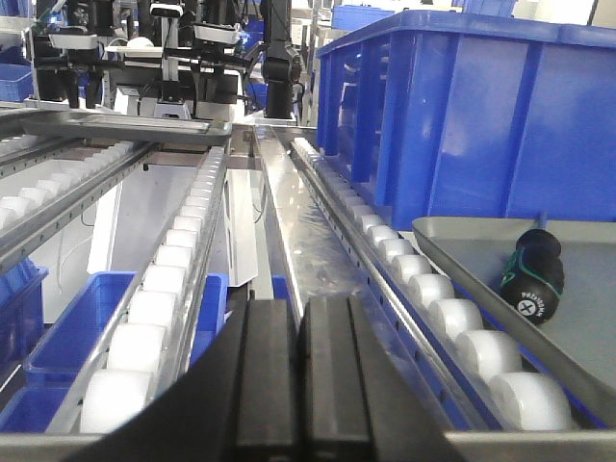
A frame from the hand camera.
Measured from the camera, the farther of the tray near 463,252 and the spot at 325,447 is the tray near 463,252.
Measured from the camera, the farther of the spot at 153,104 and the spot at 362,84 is the spot at 153,104.
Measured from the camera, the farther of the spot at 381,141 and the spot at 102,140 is the spot at 102,140.
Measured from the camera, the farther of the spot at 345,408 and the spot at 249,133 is the spot at 249,133.
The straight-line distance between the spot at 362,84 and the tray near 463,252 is 226 mm.
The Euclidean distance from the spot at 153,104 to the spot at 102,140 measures 532 mm.
